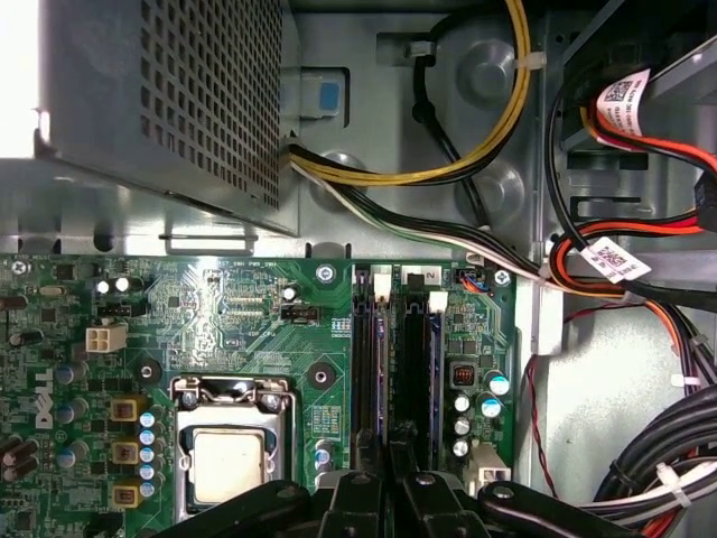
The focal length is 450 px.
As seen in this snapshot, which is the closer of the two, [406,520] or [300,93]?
[406,520]

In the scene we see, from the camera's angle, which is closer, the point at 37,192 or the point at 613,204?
the point at 37,192

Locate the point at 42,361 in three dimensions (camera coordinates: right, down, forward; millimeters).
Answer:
(-137, 38, 191)

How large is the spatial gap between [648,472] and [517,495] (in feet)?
0.229

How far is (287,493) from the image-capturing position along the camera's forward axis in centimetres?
9.3

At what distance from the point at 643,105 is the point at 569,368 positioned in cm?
11.8

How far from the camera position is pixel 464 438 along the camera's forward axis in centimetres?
17.5

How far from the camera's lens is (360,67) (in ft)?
0.634

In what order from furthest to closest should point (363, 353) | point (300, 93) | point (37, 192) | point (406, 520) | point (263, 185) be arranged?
point (300, 93) > point (363, 353) > point (263, 185) > point (406, 520) > point (37, 192)

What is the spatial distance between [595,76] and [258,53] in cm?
9.8

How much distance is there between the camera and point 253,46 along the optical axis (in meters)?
0.123

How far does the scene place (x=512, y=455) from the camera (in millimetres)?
181

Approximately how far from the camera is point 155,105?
0.222 ft

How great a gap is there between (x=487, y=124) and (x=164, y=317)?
0.530 feet

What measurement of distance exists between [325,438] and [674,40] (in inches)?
6.95

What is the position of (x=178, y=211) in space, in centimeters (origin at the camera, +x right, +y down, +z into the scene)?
(-3.9, -1.4, 9.6)

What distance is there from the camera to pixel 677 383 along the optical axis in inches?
5.73

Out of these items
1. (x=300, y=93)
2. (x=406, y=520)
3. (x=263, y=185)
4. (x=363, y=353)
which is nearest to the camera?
(x=406, y=520)

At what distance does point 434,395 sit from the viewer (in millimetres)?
170

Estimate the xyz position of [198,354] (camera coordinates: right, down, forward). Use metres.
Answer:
(-0.067, 0.034, 0.188)

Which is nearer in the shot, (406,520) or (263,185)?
(406,520)

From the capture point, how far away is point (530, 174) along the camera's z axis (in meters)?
0.190

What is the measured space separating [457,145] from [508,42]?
0.160ft
